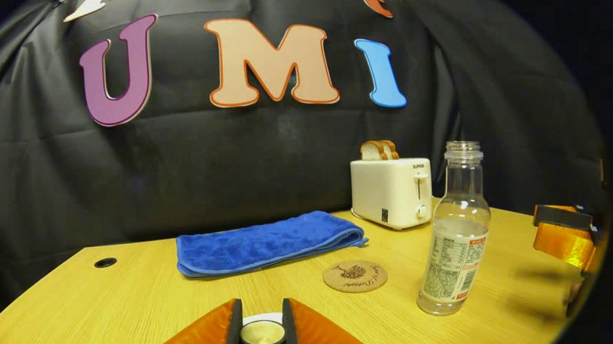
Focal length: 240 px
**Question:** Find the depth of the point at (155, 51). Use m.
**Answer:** about 0.42 m

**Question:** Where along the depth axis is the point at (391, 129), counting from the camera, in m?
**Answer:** about 0.68 m

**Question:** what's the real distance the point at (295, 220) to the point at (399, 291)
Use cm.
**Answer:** about 31 cm

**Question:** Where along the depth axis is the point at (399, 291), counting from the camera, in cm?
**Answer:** about 23 cm

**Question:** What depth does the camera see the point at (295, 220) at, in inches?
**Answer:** about 20 in

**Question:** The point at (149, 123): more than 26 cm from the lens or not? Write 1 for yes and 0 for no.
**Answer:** 1

